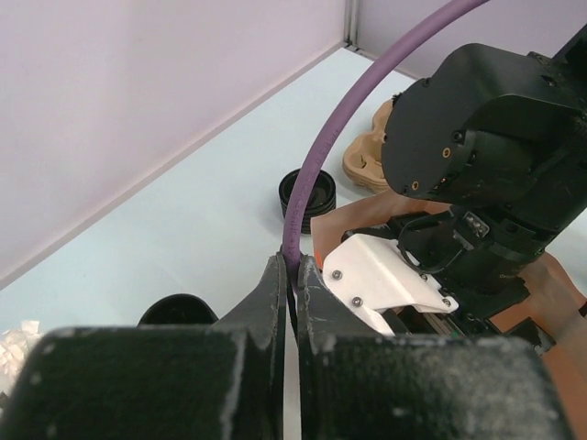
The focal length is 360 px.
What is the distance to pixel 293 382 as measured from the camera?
104 millimetres

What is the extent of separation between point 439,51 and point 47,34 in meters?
0.753

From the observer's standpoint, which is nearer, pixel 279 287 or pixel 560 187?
pixel 279 287

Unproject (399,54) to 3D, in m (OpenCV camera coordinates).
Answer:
(0.035, -0.057, 0.121)

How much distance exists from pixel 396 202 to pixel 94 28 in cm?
49.9

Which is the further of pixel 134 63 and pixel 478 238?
pixel 134 63

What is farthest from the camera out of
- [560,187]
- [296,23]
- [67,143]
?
[296,23]

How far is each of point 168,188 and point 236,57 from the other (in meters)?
0.294

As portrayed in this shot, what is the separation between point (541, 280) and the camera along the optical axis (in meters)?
0.234

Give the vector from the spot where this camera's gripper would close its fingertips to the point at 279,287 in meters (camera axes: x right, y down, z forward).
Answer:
(-0.003, 0.002, -0.042)

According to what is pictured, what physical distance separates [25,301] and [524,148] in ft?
2.267

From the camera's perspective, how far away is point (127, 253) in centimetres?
60.4

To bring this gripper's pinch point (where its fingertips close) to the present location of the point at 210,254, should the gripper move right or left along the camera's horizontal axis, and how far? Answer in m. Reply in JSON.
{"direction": "left", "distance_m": 0.141}

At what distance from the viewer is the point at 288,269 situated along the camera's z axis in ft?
0.427

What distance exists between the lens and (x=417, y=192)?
0.547ft

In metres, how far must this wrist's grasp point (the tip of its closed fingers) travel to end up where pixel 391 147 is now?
0.086

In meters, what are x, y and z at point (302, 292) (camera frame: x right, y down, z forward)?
(0.002, 0.020, 0.103)

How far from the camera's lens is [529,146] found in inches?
6.16

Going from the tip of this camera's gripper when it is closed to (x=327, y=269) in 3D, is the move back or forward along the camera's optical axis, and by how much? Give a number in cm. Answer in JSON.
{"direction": "forward", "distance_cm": 6.8}

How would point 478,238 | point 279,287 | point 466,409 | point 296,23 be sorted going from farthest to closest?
point 296,23 > point 478,238 > point 279,287 > point 466,409

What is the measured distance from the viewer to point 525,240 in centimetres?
19.1

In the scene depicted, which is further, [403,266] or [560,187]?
[403,266]

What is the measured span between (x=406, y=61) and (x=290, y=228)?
894mm

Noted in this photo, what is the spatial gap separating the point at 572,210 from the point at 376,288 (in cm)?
10.4

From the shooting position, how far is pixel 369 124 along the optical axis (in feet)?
2.432

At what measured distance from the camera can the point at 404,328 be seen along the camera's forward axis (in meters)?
0.188

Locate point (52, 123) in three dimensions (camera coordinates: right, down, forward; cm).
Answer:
(-36.3, -14.8, 52.7)
